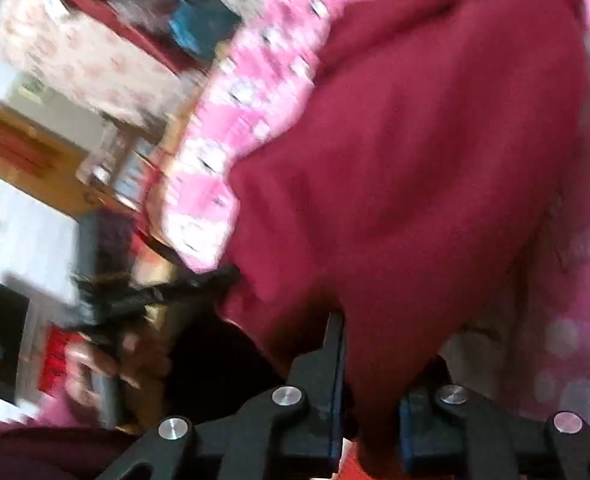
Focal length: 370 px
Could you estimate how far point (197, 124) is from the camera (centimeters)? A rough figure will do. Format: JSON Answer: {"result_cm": 68}
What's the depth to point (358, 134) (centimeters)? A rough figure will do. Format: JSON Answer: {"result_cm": 26}
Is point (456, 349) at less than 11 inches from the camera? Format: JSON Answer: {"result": true}
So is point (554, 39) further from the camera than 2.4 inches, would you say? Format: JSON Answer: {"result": true}
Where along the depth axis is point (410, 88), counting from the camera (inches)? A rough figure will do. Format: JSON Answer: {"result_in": 9}
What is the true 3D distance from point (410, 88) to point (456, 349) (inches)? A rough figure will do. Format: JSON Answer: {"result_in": 7}
